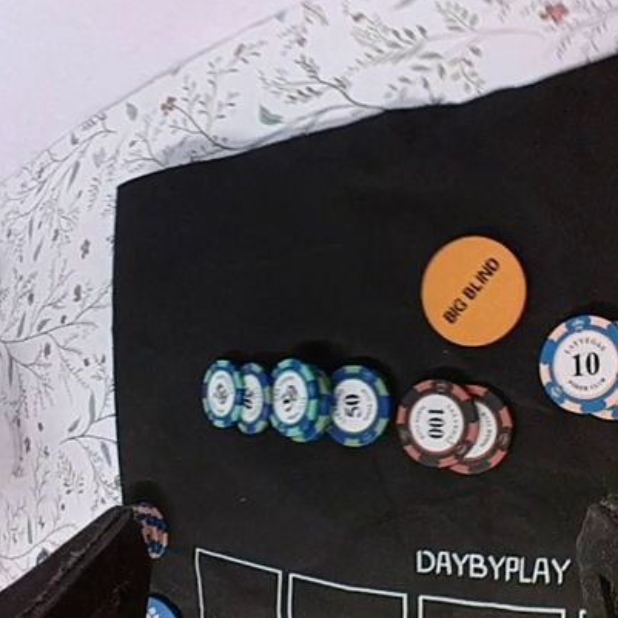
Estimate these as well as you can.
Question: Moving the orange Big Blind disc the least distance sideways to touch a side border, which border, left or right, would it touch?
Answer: Right.

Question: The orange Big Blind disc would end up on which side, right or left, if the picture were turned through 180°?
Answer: Left.

